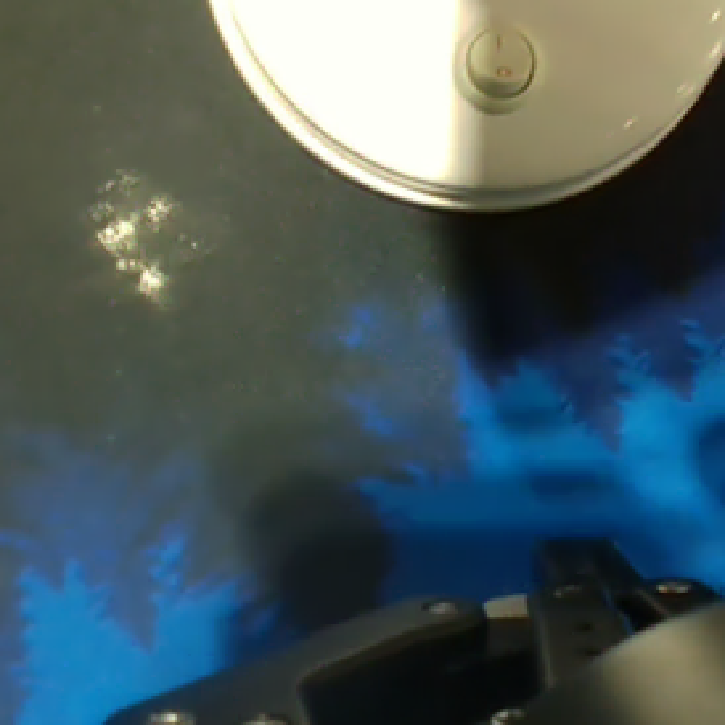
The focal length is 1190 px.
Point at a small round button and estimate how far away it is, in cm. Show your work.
Location: (498, 51)
Edges: (501, 30), (501, 99)
Size in pixels = 99 - 30 = 69 px
Real size: about 1.6 cm
Depth = focal length * real size / size in pixels = 1190 * 1.6 / 69 = 27.6 cm
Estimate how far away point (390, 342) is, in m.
0.31
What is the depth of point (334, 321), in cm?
31.1
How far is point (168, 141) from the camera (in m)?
0.31
